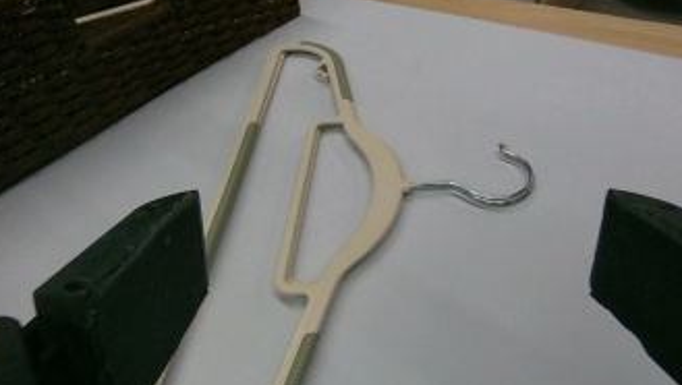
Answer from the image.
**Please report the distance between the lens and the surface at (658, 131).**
Close to 28.9 cm.

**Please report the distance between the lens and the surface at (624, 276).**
Close to 8.5 cm.

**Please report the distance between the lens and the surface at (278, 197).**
Close to 30.7 cm.

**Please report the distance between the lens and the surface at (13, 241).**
Close to 32.0 cm.

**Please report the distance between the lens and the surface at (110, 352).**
Close to 6.5 cm.

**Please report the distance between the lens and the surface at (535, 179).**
Close to 27.9 cm.

